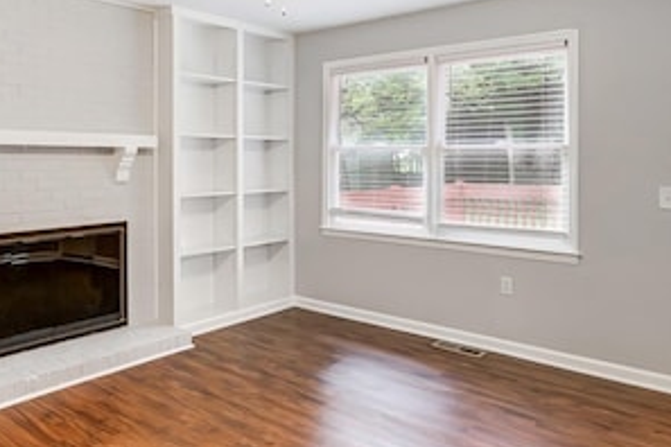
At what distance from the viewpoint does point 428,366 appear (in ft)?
13.4

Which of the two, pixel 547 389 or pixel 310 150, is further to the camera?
pixel 310 150

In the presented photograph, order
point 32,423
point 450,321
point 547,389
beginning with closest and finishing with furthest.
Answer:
point 32,423 < point 547,389 < point 450,321

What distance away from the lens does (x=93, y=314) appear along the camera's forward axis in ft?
13.4

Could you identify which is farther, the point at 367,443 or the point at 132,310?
the point at 132,310

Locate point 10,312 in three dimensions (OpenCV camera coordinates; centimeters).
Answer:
(-202, 55, 356)

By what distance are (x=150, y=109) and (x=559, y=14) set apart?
2.87 meters

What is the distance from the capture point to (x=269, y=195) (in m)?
5.42

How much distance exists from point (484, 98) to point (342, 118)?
1.23m

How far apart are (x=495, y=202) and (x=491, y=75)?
35.1 inches

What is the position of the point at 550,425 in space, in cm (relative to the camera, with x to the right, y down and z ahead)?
(103, 98, 336)

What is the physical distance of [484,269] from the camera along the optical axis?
4.48m

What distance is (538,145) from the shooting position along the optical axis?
4.21 metres

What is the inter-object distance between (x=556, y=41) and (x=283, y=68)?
2282mm

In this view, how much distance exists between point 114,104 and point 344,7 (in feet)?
5.97

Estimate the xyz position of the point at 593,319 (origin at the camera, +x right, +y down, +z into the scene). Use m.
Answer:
(1.54, 0.55, 4.12)

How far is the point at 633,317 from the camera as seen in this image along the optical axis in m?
3.98

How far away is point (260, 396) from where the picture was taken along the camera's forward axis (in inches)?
139

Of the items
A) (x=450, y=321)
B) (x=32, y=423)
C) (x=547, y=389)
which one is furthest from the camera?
(x=450, y=321)

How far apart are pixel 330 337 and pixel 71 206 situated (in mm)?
2103

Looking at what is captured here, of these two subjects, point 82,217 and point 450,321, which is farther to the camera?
point 450,321

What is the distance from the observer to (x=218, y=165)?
4936 mm

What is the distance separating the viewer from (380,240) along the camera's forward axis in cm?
494
